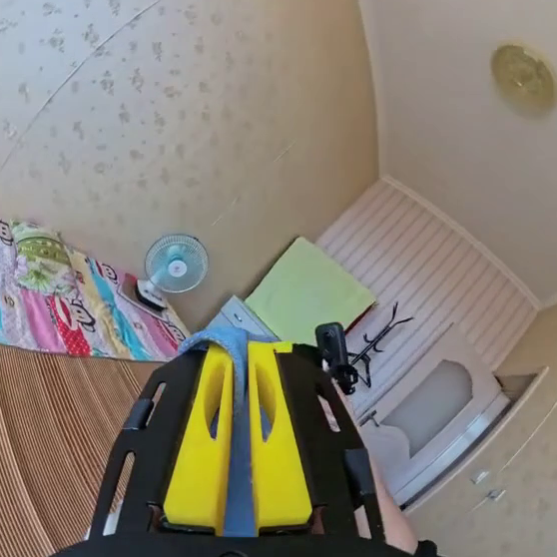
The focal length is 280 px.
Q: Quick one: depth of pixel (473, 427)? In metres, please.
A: 2.142
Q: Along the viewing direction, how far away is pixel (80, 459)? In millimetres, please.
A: 447
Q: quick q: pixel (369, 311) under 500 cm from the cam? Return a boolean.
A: true
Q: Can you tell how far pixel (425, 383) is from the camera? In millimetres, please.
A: 2334
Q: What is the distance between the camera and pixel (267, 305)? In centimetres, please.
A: 266.8
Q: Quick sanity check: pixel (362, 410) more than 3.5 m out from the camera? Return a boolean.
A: false
